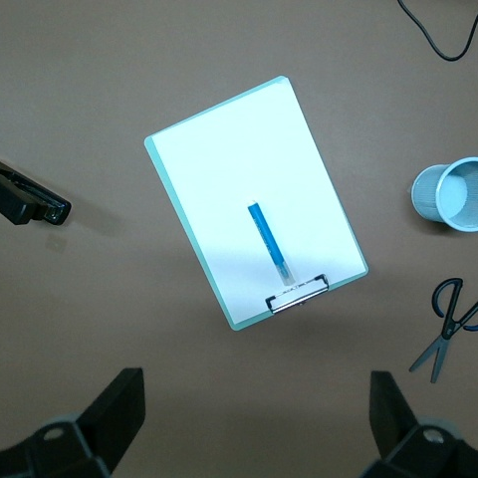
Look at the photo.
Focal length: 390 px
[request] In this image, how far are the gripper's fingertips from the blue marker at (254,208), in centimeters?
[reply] ~40.0 centimeters.
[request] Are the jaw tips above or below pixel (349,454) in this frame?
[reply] Above.
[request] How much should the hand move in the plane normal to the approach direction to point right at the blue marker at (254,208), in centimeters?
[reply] Left: 3.1 centimeters and up: 6.0 centimeters.
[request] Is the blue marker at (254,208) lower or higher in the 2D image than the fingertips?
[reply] Higher.
